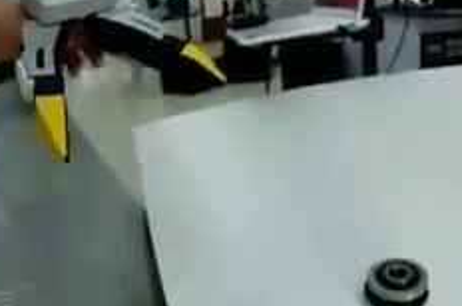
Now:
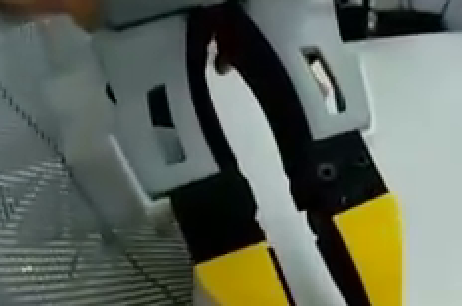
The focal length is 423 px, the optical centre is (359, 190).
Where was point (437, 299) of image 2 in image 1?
[322, 305]
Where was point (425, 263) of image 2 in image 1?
[314, 283]
